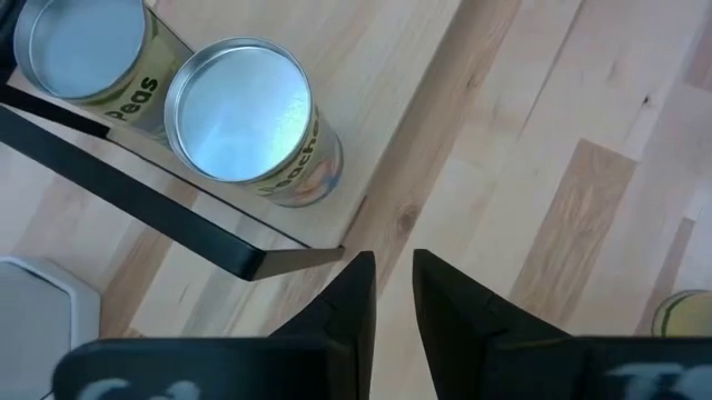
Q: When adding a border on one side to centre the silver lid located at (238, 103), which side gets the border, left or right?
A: Left.
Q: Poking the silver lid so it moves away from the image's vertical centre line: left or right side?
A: Right.
